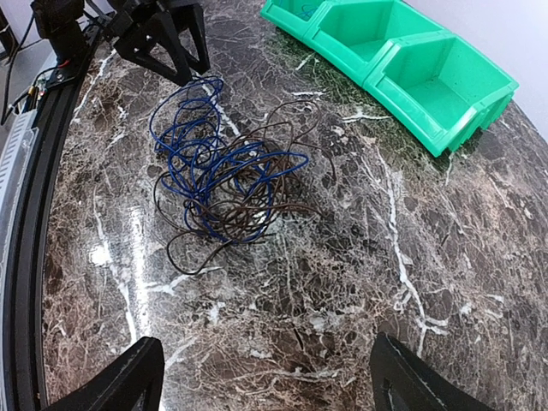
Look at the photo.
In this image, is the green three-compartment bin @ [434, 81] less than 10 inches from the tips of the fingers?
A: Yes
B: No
B
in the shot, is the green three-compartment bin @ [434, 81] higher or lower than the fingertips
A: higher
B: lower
A
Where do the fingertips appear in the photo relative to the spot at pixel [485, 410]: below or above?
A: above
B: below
A
